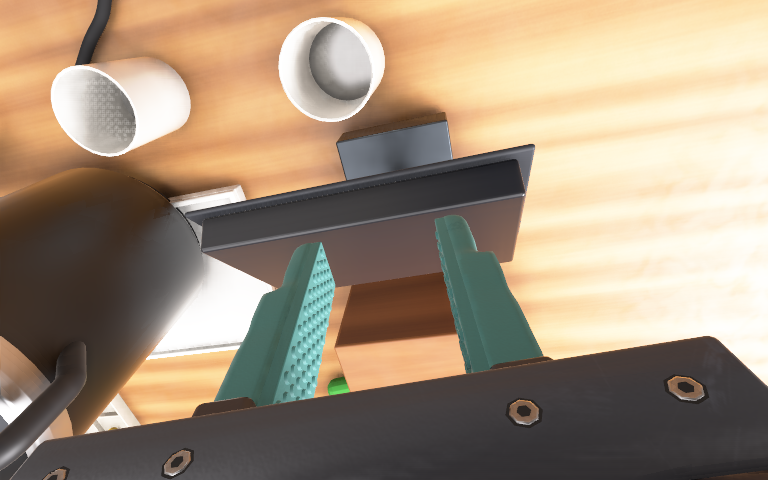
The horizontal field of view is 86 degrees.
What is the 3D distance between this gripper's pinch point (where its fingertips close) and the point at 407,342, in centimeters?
22.4

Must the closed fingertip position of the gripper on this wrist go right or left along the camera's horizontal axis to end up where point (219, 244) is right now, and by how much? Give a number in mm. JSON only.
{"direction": "left", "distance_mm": 77}

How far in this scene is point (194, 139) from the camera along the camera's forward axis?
41.6 centimetres

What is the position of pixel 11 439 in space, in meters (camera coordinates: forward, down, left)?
(0.214, 0.103, 0.193)

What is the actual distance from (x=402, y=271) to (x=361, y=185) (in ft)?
0.276

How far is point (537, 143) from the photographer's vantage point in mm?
387

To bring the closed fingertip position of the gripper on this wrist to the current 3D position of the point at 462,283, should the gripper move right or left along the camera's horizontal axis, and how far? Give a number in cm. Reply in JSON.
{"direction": "right", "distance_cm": 2.1}

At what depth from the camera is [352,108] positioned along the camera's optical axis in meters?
0.332

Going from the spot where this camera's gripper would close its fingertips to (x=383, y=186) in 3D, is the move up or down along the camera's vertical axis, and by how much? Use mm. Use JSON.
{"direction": "up", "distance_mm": 29}

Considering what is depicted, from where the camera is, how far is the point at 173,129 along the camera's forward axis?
1.294 ft

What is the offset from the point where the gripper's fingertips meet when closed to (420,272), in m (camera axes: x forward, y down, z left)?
(0.107, 0.016, -0.023)

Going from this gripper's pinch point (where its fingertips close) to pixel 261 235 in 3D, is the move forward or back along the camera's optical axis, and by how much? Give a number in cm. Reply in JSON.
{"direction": "forward", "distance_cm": 3.7}

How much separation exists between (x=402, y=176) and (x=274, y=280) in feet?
0.369

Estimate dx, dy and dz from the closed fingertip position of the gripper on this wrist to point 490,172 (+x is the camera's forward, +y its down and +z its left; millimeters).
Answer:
(21, -33, -45)

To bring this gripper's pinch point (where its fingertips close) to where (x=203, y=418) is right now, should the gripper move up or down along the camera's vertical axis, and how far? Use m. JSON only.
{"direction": "down", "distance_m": 0.024}

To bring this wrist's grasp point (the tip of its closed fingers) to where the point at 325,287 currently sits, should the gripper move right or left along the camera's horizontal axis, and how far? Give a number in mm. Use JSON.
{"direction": "left", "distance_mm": 20}

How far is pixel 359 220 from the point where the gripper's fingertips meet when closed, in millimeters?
33

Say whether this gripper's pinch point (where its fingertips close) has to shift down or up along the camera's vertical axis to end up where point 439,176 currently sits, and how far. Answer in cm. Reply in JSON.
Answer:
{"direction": "up", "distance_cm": 3.2}

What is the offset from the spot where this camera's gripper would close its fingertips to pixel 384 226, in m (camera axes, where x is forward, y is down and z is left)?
(0.033, -0.011, -0.001)

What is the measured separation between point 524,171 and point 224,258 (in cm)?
14.9
